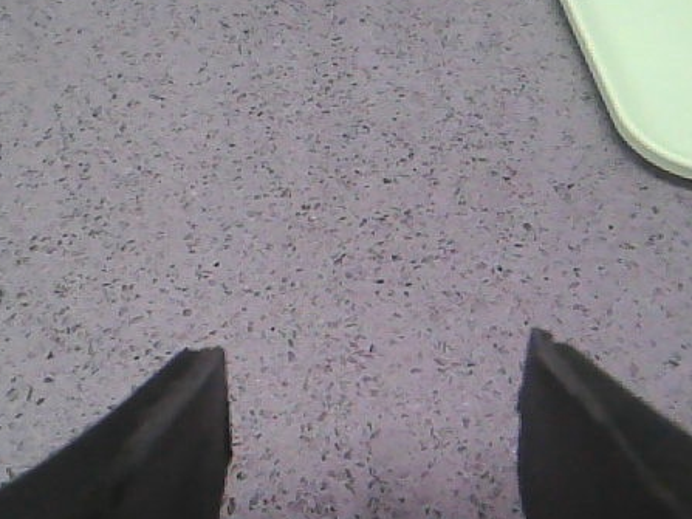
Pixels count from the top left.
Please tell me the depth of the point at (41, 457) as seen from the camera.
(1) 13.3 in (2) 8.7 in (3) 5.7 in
2
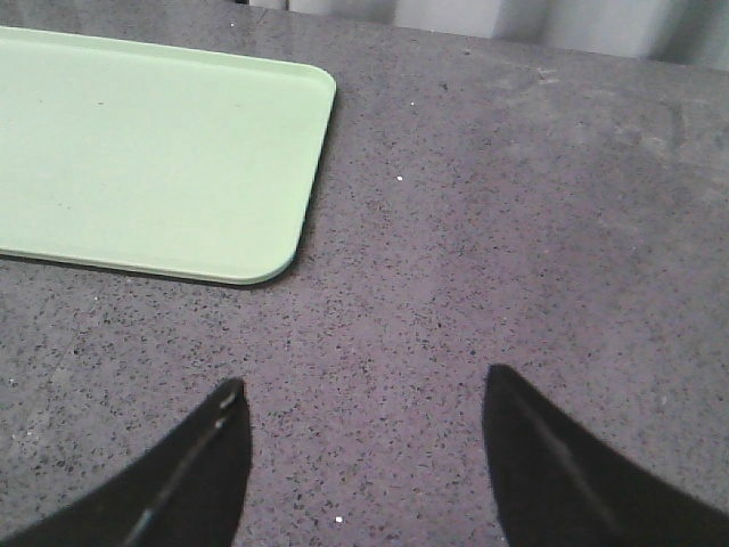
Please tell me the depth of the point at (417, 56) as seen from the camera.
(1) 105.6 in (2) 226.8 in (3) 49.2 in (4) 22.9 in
4
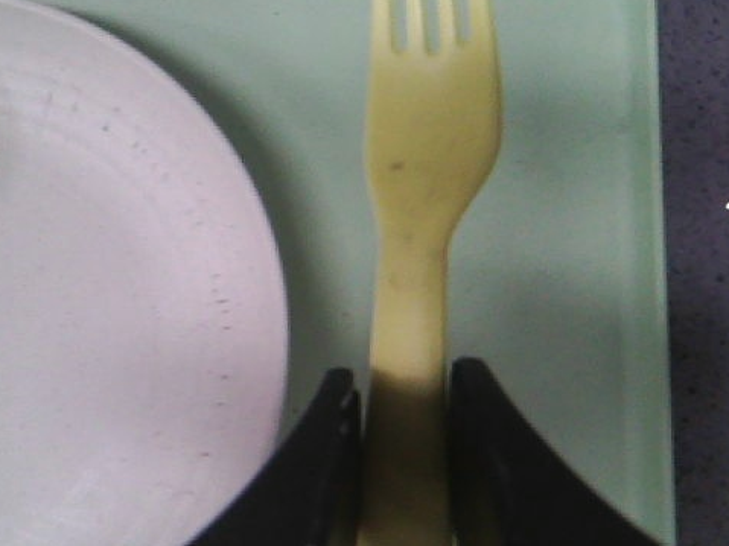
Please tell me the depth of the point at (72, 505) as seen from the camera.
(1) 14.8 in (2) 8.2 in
2
